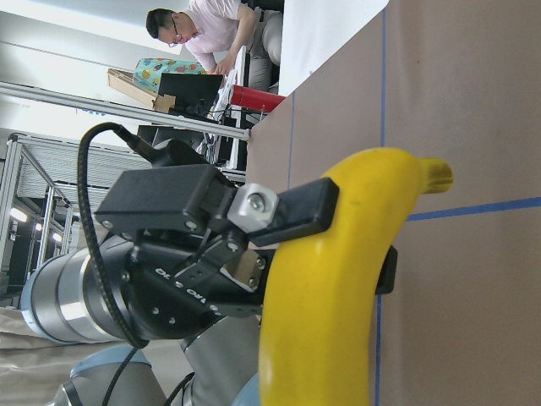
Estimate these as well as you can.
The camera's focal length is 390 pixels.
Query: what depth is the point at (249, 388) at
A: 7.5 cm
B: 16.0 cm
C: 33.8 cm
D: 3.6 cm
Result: C
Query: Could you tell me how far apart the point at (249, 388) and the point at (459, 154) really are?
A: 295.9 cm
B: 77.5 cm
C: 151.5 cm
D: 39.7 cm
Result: D
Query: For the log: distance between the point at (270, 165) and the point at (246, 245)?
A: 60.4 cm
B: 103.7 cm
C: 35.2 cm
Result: B
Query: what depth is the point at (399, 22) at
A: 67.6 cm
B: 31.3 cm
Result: A
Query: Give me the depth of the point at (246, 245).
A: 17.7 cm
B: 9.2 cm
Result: A
